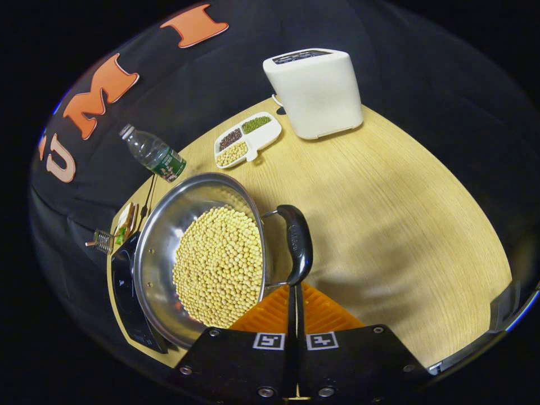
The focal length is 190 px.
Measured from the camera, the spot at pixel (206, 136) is 20.5 inches away.
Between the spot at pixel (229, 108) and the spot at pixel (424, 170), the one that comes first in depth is the spot at pixel (424, 170).
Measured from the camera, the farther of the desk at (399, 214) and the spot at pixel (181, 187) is the spot at pixel (181, 187).
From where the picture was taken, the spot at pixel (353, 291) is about 5.6 inches away.
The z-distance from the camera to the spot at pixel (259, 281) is 7.2 inches.
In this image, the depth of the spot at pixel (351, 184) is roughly 8.1 inches.
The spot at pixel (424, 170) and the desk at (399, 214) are 3.3 inches apart.
